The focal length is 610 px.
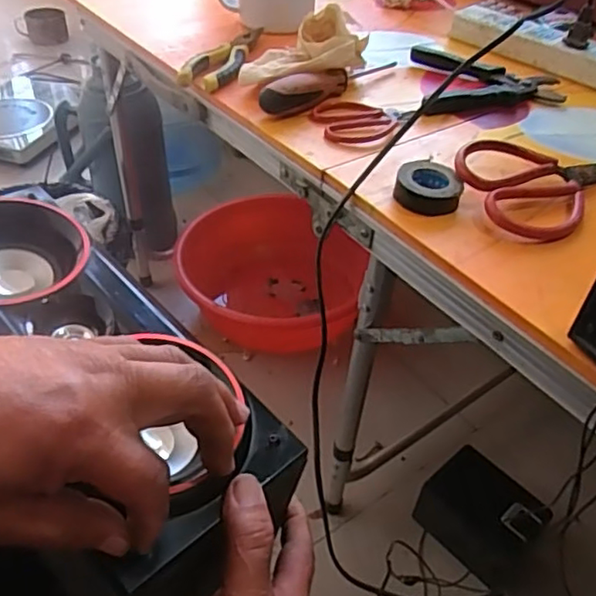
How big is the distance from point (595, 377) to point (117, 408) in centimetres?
28.5

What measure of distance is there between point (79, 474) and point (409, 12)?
2.632 ft

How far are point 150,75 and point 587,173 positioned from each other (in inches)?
18.87

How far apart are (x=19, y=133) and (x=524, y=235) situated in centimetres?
145.0

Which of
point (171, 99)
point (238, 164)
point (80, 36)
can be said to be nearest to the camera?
point (171, 99)

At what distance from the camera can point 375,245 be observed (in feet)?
1.66

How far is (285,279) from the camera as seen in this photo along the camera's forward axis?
1.21m

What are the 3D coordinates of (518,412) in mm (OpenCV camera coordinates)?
(361, 188, 1005)

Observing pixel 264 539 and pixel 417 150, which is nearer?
pixel 264 539

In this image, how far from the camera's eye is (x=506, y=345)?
429mm

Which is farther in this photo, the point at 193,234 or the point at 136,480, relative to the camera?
the point at 193,234

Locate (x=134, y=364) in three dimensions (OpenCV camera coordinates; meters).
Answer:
(-0.071, 0.029, 0.265)

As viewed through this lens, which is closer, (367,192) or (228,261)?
(367,192)

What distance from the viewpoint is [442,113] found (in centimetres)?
61.1

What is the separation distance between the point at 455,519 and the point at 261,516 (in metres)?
0.61

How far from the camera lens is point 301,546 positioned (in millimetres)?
357

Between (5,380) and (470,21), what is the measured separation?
0.72 meters

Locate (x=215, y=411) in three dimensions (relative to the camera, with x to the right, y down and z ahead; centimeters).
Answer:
(-3.7, 5.1, 27.5)

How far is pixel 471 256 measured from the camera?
44.7 centimetres

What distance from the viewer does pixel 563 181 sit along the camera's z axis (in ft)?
1.68

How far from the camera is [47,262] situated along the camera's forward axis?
1.346 feet

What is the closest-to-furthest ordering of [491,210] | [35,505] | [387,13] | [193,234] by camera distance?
[35,505] < [491,210] < [387,13] < [193,234]

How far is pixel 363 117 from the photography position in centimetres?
59.0
